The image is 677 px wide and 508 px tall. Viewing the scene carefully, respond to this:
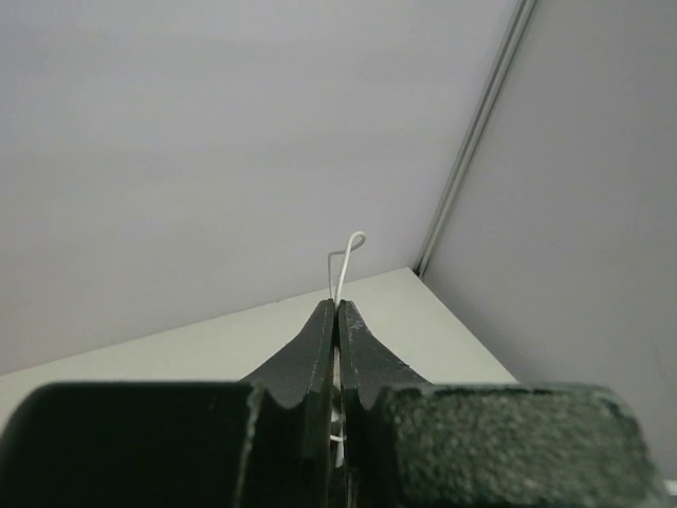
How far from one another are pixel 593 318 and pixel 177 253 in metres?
0.818

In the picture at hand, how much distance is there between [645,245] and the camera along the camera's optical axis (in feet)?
2.359

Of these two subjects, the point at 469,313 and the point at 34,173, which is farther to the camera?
the point at 469,313

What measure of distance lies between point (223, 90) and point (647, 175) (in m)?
0.707

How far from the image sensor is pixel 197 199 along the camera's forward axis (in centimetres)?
70.5

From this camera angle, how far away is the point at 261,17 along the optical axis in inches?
22.69

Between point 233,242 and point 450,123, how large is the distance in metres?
0.534

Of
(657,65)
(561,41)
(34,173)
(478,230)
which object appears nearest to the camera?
(34,173)

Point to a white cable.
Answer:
[340,277]

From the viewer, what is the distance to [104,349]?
794 millimetres

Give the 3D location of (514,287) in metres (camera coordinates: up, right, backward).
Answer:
(-0.062, 0.407, -0.969)

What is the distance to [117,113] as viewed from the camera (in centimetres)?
55.9

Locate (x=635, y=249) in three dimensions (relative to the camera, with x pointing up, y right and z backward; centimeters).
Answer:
(2.0, 52.7, -73.5)

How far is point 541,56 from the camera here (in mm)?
806

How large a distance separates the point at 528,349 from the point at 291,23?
0.839 meters

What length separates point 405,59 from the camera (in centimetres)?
74.6

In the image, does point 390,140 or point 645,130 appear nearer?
point 645,130

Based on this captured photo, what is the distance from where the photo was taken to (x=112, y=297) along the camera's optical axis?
74.1 cm
